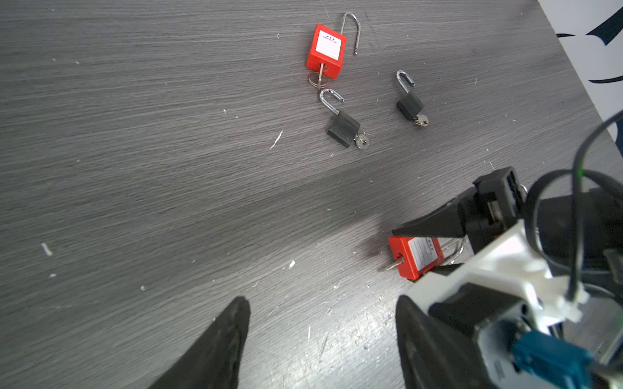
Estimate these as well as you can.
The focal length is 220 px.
Prompt: Quick sanity check: pixel column 334, row 317 more than 400 millimetres out from the camera? (Y/N)
Response: N

Prompt: Compared with pixel column 542, row 49, is pixel column 220, row 298 farther from the camera? (Y/N)
Response: N

Prompt: What's the distance from my viewpoint to pixel column 349, row 42? A rough figure will do. Say it as you would aloud.
Response: two hundred eighty-eight millimetres

Prompt: Report the depth value at pixel column 265, row 276. A rough figure will do. Say it as you would aloud.
Response: one hundred ninety-three millimetres

Prompt: Find the depth of pixel column 394, row 357. A rough figure will do. Say it as you would aloud.
Response: two hundred twelve millimetres

